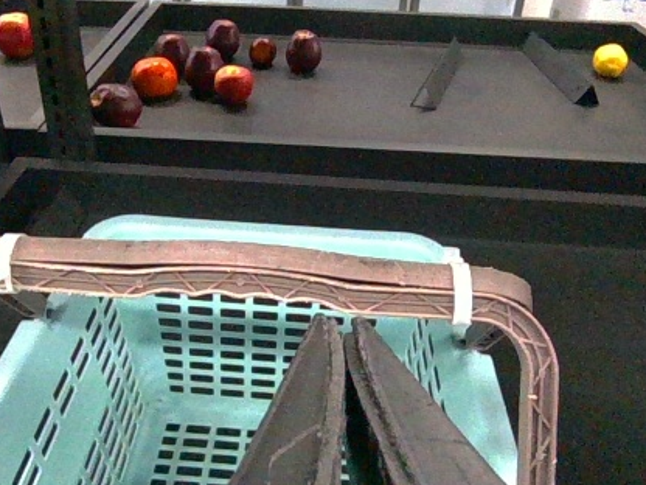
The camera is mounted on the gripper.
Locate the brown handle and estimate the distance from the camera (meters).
<238, 265>, 0.275 m
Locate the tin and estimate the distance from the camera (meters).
No tin in view, so I can't say.
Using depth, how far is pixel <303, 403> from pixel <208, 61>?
Just about 1.206 m.
